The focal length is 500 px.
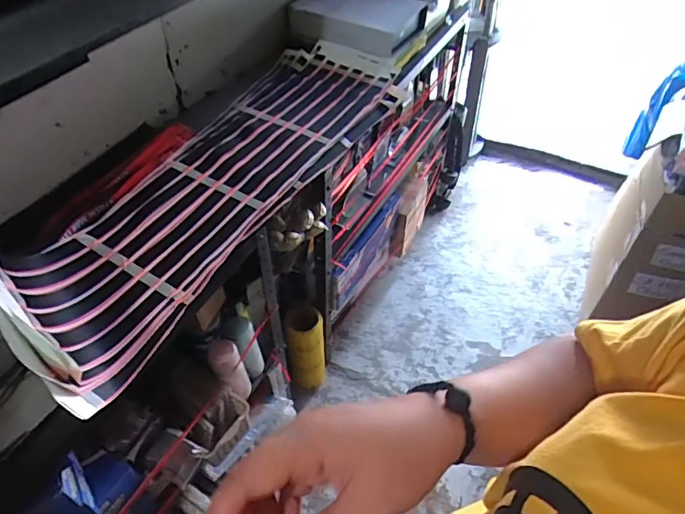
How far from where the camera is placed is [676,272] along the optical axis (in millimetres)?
1323

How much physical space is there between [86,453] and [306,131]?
2.295 feet

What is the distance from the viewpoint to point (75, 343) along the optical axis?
0.635m

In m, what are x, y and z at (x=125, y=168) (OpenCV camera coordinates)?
(-0.408, -0.166, 0.917)

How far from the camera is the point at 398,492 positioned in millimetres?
252

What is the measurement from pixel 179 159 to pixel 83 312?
0.379m

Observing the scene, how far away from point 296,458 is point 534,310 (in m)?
1.599

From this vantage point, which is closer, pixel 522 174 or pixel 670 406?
pixel 670 406

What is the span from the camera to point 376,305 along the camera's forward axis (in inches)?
67.28

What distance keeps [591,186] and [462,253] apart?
0.686m

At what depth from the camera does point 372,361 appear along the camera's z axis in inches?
61.25

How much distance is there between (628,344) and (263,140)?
31.99 inches

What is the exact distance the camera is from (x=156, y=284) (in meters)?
0.754

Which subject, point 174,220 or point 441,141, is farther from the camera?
point 441,141

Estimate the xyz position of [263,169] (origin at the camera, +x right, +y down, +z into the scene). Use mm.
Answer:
(-152, -167, 940)

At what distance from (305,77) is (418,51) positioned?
0.351m

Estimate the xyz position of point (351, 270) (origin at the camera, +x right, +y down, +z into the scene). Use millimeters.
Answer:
(23, 37, 1338)

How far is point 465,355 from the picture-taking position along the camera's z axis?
1.575 meters

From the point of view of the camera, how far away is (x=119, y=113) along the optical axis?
953 mm

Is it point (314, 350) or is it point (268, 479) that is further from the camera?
point (314, 350)

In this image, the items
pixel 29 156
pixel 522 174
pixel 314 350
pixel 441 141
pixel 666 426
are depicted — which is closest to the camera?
pixel 666 426

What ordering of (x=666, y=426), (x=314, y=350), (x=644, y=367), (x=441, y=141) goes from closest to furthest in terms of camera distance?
(x=666, y=426) < (x=644, y=367) < (x=314, y=350) < (x=441, y=141)

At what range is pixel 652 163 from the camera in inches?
52.89
